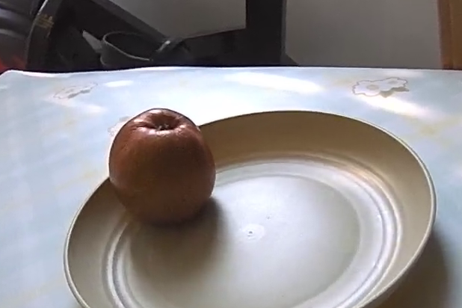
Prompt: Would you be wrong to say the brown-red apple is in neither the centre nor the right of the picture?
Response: no

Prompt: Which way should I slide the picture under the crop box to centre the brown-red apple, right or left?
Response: right

